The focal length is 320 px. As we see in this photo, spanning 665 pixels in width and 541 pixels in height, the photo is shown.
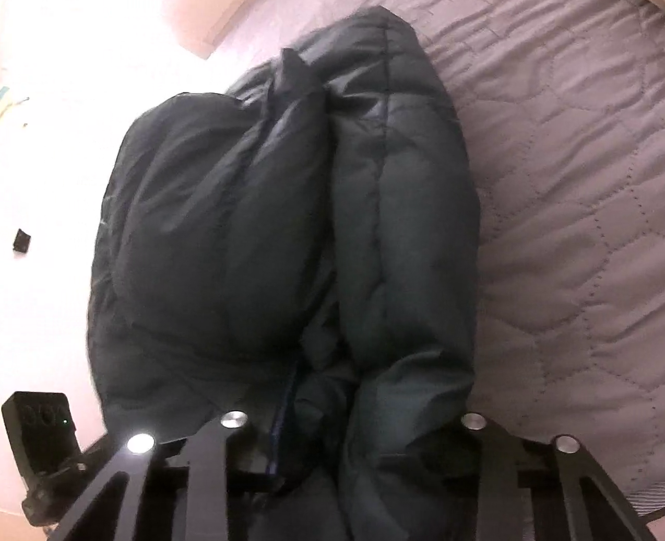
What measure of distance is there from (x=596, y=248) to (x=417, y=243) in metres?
0.072

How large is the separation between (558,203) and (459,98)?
0.281 feet

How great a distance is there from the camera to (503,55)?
132mm

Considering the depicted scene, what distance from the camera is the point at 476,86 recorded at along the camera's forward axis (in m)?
0.143

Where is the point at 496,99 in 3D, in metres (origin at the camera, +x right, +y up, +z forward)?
(0.082, 0.089, 0.132)

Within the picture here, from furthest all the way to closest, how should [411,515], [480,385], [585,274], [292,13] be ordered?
[292,13]
[480,385]
[585,274]
[411,515]

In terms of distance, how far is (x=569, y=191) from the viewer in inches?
3.92

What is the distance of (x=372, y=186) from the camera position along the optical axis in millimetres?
97

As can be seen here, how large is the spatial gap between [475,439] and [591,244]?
82mm

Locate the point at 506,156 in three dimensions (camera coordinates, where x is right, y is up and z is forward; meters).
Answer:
(0.077, 0.053, 0.124)

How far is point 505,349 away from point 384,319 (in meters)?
0.056

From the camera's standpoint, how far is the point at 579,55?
9.8 cm

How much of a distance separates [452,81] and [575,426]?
18.2 cm

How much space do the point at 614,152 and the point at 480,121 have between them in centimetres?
7.0

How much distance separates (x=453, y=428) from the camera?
0.072 meters

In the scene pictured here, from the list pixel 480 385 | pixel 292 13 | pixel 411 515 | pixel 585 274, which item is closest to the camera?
pixel 411 515

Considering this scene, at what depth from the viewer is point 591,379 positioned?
0.079m

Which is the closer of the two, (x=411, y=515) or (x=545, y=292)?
(x=411, y=515)

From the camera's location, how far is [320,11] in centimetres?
33.4

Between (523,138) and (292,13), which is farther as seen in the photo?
(292,13)

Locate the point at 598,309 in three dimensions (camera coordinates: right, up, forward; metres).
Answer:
(0.092, -0.012, 0.083)

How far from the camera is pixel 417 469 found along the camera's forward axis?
0.066 meters
